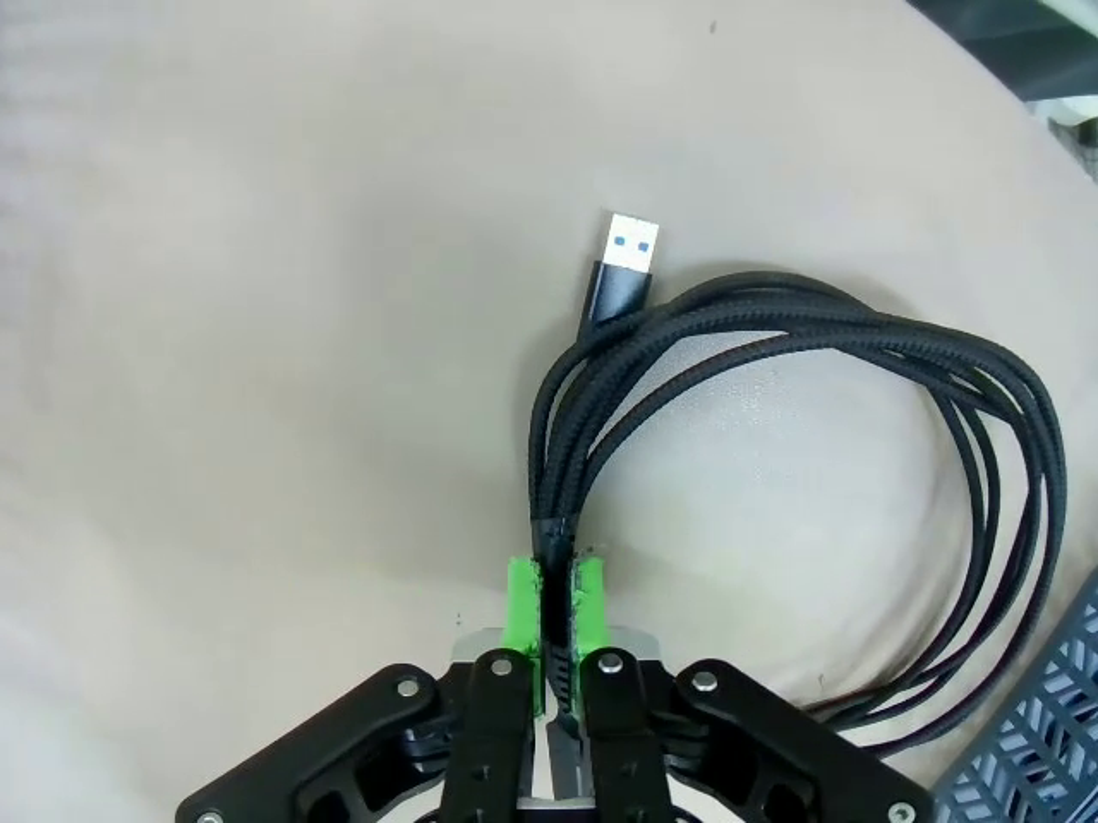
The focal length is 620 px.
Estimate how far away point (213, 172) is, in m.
0.136
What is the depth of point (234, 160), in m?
0.135
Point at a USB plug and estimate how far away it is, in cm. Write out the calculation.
Pixel: (627, 252)
Edge pixels: (592, 272), (649, 287)
Size in pixels = √((649 − 592)² + (287 − 272)²) = 59 px
True size ≈ 1.4 cm
Depth = focal length × true size / size in pixels = 620 × 1.4 / 59 = 14.7 cm
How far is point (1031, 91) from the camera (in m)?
0.134
